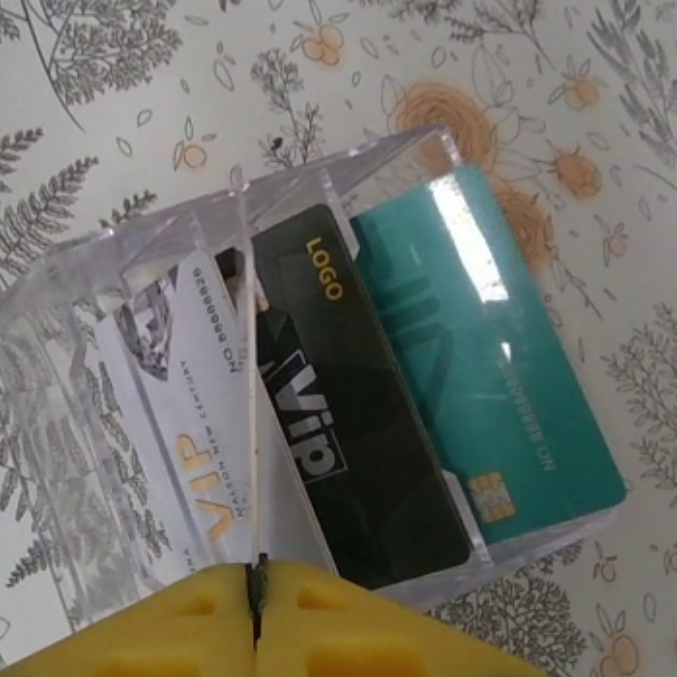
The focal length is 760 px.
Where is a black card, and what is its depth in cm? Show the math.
Pixel: (351, 426)
Edges: (271, 228), (413, 578)
Size in the image = sqrt((413 - 271)^2 + (578 - 228)^2) = 378 px
True size: about 8.5 cm
Distance = focal length * true size / size in the image = 760 * 8.5 / 378 = 17.1 cm
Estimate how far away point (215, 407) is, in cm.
16.9
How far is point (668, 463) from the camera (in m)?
0.257
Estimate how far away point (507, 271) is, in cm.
17.7
